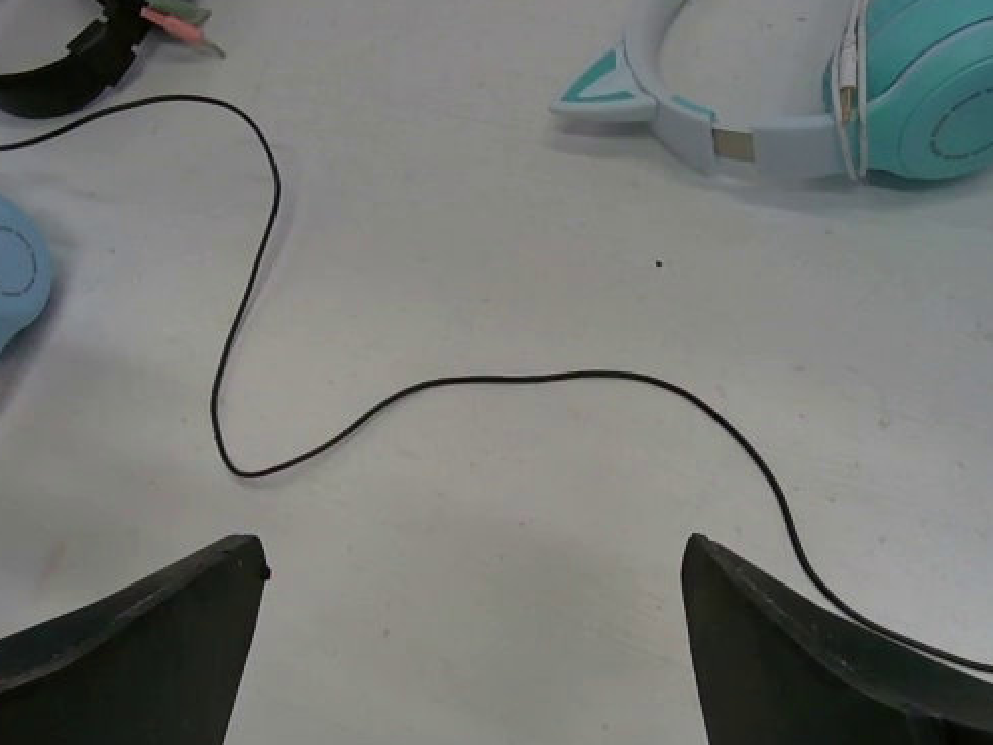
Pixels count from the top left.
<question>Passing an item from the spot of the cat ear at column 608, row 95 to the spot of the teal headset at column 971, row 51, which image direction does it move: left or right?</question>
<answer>right</answer>
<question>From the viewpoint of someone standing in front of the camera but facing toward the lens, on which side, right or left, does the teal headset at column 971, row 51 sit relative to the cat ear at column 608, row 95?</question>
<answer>left</answer>
